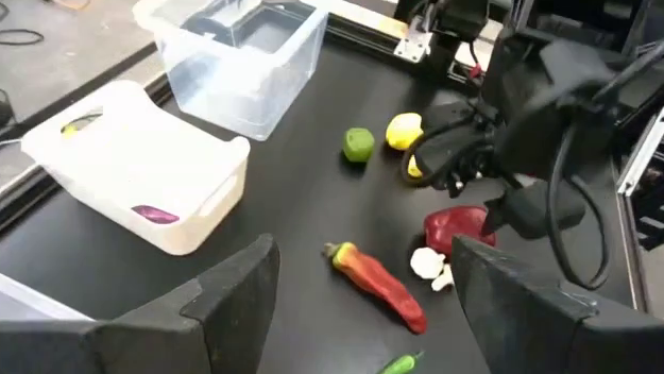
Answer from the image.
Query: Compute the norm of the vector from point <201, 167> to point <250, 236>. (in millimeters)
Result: 108 millimeters
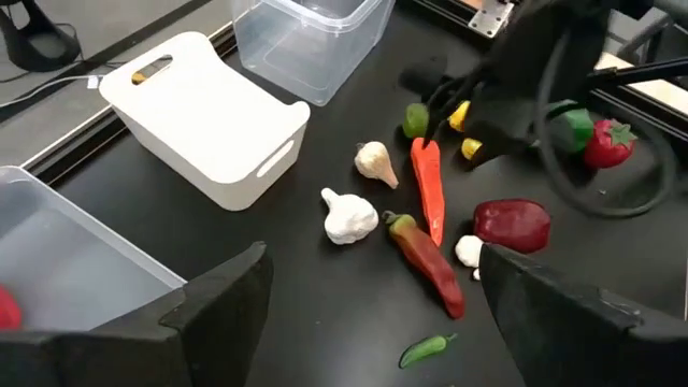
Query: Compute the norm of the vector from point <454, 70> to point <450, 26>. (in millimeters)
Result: 115 millimeters
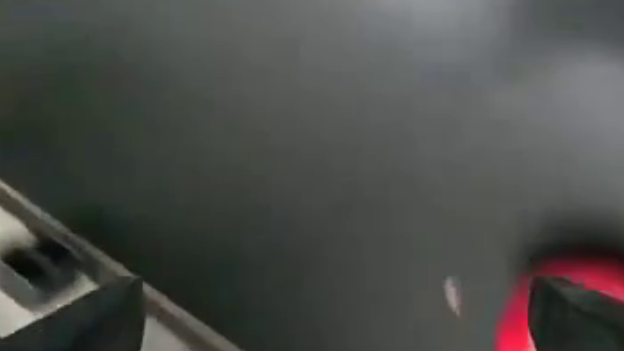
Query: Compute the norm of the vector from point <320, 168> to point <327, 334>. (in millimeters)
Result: 108 millimeters
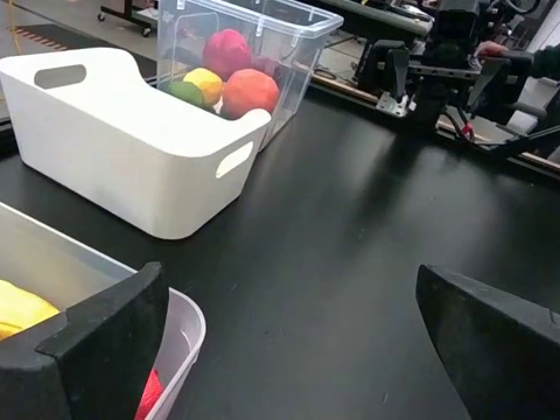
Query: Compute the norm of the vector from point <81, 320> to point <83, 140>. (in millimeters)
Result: 239 millimeters
